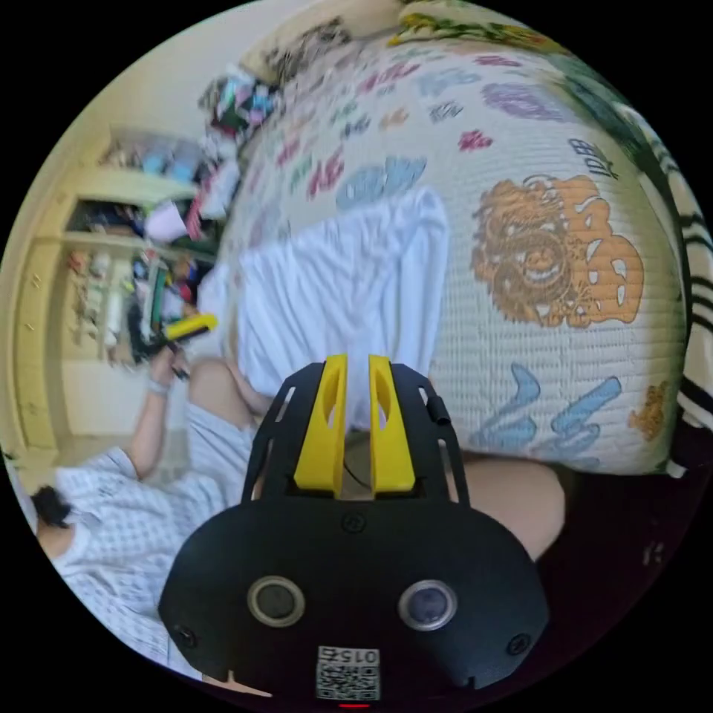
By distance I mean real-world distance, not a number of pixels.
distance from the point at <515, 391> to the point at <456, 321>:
8.5 cm
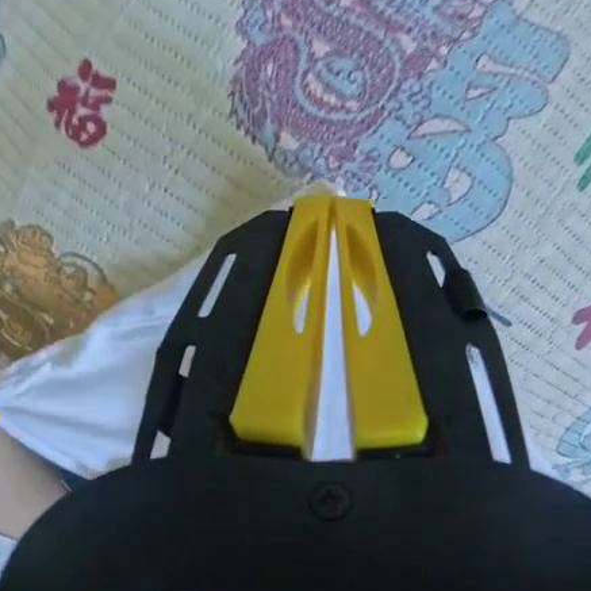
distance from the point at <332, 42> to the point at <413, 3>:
5.0 cm
